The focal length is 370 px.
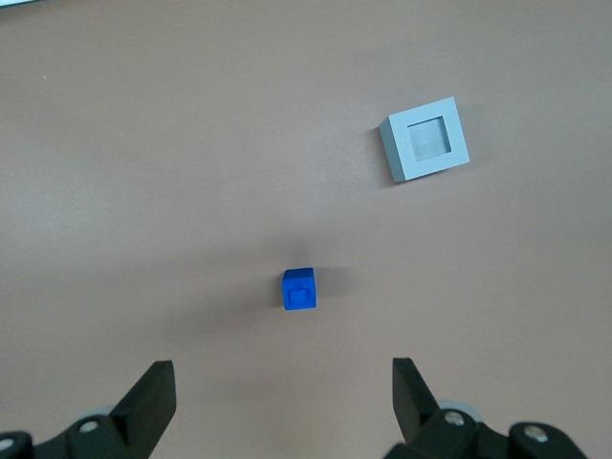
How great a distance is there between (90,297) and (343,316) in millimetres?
424

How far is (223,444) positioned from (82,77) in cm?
64.8

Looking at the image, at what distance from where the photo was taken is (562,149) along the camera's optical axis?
0.575 metres

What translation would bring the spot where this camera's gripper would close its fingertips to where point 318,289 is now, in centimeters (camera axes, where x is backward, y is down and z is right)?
(-44.8, 4.3, 2.4)

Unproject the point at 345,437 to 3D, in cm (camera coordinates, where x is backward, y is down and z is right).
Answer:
(-62.8, 35.6, 6.1)

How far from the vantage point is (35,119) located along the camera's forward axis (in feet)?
1.914

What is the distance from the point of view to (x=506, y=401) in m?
0.616

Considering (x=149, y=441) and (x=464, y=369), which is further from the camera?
(x=464, y=369)

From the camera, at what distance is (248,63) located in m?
0.571

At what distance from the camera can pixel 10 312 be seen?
614 mm

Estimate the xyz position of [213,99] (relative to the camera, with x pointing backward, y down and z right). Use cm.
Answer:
(-57.7, -20.5, -15.2)

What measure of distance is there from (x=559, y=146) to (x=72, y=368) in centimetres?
88.2

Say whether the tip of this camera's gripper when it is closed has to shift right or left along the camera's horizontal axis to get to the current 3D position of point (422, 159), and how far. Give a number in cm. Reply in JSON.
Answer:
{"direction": "right", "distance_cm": 16.4}

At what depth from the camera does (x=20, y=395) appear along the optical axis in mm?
628

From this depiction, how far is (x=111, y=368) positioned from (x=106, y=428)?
0.621 metres

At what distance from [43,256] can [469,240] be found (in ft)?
2.291

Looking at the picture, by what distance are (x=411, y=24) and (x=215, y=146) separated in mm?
357

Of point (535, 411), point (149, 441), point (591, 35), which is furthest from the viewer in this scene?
point (535, 411)

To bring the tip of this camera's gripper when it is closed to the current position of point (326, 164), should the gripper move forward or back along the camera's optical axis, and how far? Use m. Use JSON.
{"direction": "forward", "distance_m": 0.428}

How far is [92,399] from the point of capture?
628 millimetres

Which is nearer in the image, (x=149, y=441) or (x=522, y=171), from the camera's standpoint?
(x=149, y=441)

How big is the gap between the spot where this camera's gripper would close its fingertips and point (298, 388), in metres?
0.513

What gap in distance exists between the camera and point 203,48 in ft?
1.869

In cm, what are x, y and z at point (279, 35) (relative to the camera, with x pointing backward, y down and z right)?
(-56.6, -30.0, -4.7)

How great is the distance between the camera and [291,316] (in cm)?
60.9

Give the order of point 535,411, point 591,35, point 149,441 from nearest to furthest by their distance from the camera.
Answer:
point 149,441 < point 591,35 < point 535,411

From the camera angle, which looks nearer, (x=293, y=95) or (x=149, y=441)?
(x=149, y=441)
